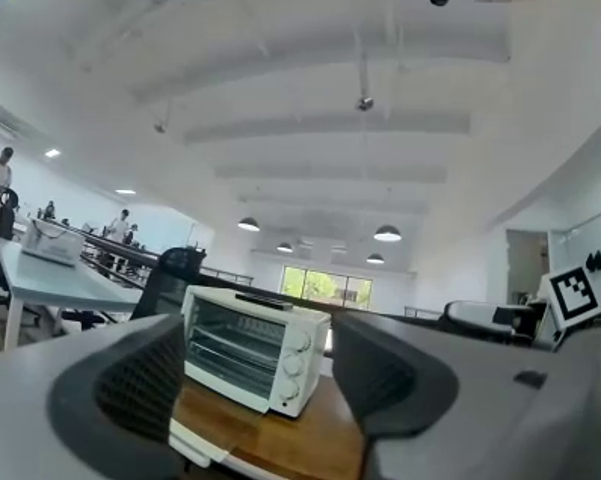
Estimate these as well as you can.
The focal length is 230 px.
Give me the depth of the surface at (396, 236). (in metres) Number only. 4.21
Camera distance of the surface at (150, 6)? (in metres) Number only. 1.26
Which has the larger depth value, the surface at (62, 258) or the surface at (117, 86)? surface at (117, 86)
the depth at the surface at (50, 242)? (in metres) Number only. 0.98
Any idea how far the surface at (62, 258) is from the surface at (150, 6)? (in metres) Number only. 2.64
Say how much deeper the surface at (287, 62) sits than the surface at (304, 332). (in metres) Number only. 1.70
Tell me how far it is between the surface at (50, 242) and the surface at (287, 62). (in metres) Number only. 3.00
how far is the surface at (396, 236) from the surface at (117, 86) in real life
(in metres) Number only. 5.67
